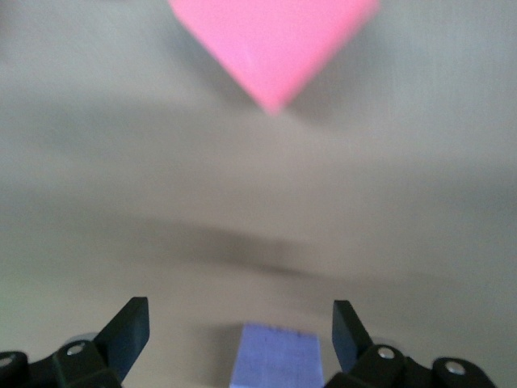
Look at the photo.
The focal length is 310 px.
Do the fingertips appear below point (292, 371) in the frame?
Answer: No.
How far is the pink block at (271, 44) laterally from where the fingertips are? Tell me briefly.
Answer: Should be 1.5cm to the right.
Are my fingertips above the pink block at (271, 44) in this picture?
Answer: No.
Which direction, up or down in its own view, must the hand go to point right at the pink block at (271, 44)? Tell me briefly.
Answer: Up in the wrist-cam view.
